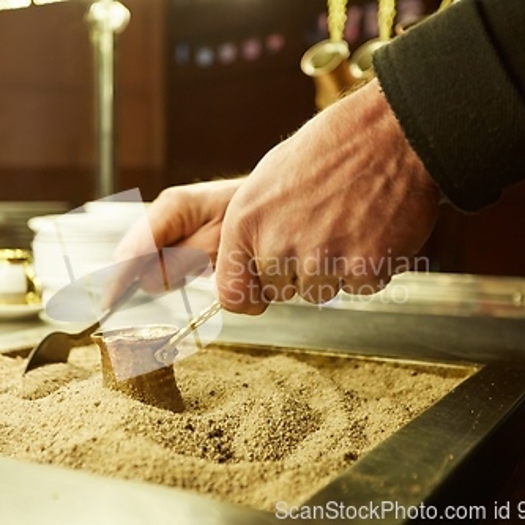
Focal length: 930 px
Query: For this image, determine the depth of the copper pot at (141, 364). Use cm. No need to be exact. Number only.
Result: 71
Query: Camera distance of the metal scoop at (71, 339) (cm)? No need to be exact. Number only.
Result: 86
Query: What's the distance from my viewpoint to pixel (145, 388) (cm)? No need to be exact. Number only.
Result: 71
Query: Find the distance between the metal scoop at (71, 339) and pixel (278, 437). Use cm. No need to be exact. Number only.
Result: 26
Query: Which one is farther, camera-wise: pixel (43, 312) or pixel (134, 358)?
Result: pixel (43, 312)
